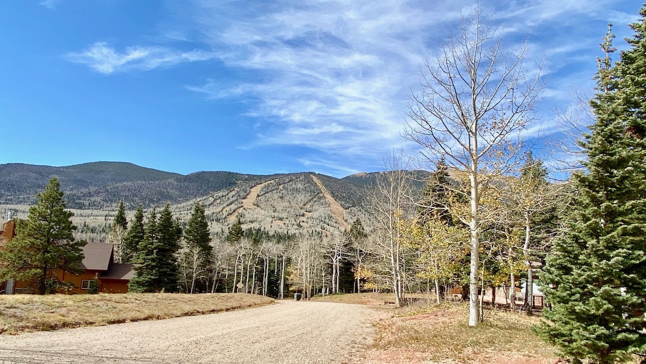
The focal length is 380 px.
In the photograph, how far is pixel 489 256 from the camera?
16125mm

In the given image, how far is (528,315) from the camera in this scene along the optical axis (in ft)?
63.4

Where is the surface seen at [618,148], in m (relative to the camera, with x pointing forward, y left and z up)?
(8.18, -6.32, 0.71)

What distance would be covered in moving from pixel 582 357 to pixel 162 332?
39.4ft

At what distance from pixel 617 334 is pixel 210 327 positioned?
13124 millimetres

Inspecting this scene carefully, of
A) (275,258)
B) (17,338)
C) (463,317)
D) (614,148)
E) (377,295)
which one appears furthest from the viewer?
(275,258)

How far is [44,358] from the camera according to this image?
782 cm

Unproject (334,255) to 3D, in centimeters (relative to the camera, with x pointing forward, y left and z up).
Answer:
(6750, -204, -1291)

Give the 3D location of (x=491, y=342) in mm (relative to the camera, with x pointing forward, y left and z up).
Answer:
(10992, -4845, -4590)

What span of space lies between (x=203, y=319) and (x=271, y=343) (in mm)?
7709

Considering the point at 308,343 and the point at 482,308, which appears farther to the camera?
the point at 482,308

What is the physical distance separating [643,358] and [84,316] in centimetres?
1712

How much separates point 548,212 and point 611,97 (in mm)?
17291

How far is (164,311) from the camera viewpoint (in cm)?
1894

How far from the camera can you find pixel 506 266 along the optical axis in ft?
57.2

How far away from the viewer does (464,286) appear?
27656mm

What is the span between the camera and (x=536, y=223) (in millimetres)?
26562

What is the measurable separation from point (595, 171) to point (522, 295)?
1086 inches

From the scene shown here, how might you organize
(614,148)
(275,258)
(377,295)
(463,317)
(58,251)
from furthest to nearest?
(275,258)
(377,295)
(58,251)
(463,317)
(614,148)

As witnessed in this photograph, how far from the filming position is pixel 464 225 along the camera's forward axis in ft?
73.0

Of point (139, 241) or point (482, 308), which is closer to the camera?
point (482, 308)

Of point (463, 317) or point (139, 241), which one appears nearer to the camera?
point (463, 317)

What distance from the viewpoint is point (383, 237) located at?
3222 cm
